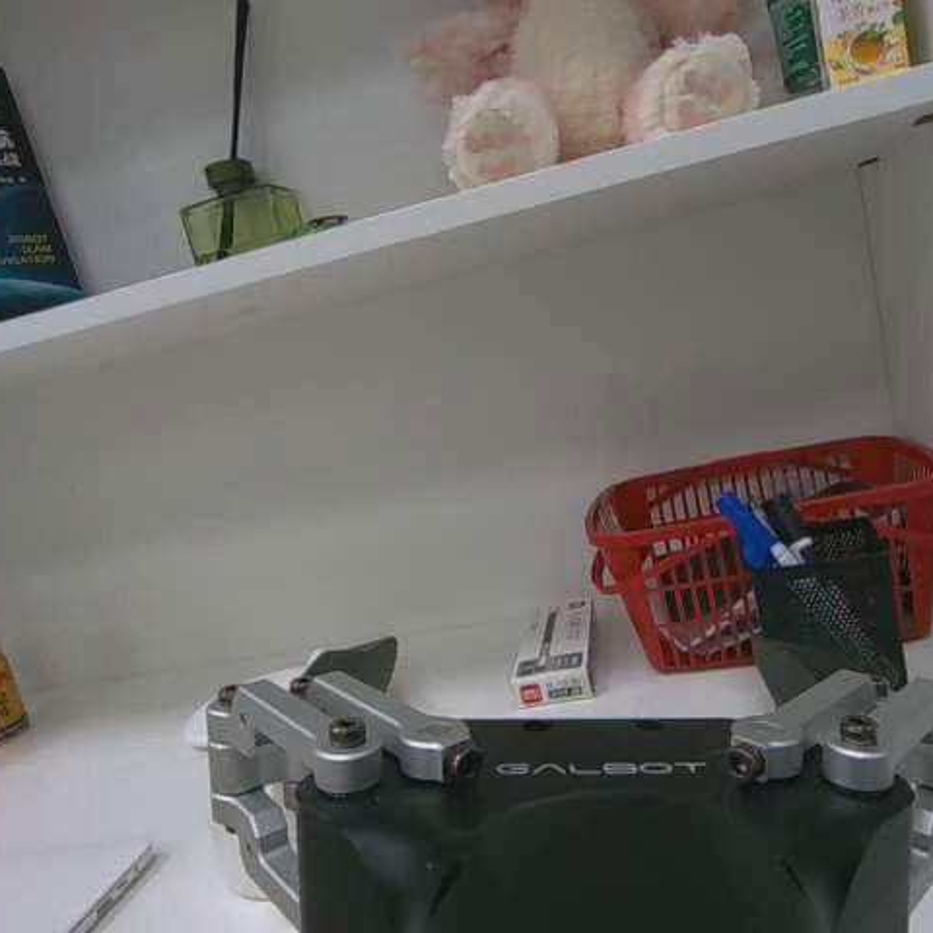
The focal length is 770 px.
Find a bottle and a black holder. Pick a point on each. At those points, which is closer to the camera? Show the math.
Bottle: at (251, 214), depth: about 63.9 cm
Black holder: at (827, 611), depth: about 40.7 cm
Compare the depths: 40.7 < 63.9
Closer: black holder
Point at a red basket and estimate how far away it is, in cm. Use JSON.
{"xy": [671, 554], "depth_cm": 50.2}
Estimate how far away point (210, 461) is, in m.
0.74
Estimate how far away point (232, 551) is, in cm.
75.6
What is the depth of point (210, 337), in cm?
70.1
